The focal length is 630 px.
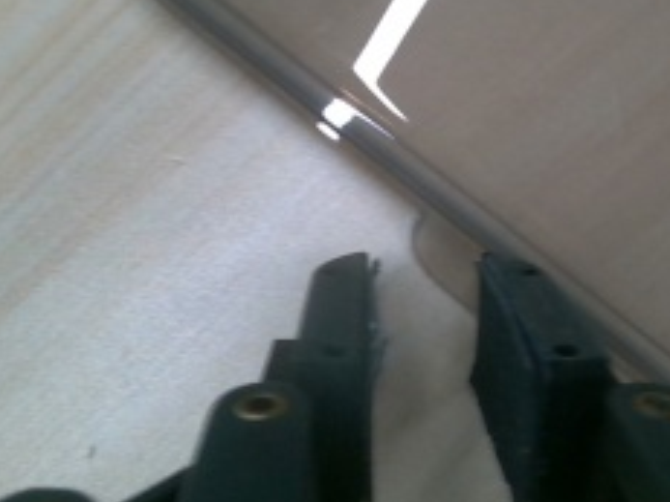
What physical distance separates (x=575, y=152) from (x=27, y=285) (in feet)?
0.34

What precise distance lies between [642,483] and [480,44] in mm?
87

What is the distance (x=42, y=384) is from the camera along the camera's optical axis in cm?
11.6

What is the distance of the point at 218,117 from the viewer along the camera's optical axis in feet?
0.40

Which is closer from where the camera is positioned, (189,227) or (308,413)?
(308,413)

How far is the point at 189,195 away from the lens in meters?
0.12

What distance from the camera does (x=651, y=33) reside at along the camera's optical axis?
0.12 m

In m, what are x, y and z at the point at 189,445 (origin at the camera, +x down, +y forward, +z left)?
(0.035, 0.114, 0.026)

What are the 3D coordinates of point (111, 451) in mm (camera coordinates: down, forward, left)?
(36, 114, 40)

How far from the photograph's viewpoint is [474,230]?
11.6cm

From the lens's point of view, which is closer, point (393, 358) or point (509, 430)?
point (509, 430)

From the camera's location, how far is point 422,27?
121 millimetres

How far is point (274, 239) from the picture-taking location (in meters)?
0.12

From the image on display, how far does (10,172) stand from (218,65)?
4.4 centimetres

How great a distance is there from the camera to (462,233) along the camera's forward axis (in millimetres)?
116

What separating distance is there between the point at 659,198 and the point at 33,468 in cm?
12.5

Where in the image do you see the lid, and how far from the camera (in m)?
[648, 105], 0.117 m
